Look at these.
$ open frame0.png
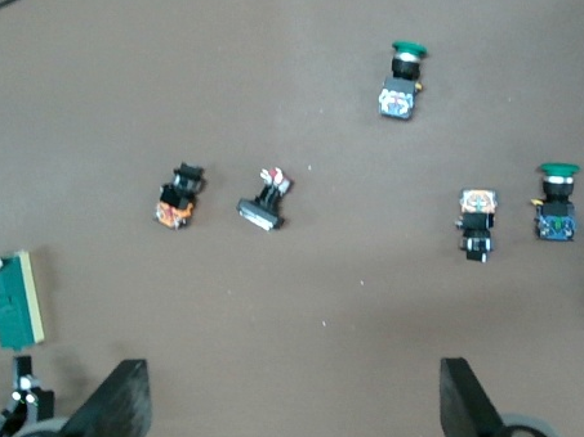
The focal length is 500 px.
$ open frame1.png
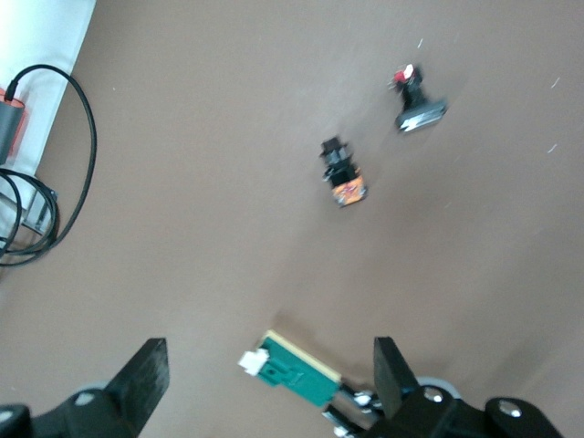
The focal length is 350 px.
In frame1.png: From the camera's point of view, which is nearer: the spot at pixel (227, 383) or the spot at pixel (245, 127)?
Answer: spot at pixel (245, 127)
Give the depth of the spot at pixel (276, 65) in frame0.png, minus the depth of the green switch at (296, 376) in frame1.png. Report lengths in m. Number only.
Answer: 0.105
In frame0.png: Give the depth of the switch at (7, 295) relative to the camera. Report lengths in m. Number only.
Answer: 0.656
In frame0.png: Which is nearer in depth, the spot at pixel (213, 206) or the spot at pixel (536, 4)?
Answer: spot at pixel (536, 4)
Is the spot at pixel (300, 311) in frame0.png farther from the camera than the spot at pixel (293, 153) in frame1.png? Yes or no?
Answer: Yes.
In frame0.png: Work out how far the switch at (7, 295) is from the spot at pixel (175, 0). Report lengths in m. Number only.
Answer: 0.425
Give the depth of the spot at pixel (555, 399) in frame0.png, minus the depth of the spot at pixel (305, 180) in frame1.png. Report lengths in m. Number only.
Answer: 0.092
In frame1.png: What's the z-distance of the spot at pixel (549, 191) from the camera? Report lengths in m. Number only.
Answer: 0.391
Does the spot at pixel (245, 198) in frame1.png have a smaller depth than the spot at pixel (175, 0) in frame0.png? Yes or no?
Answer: Yes.
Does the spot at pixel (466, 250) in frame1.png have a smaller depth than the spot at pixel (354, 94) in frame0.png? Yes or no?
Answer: Yes.
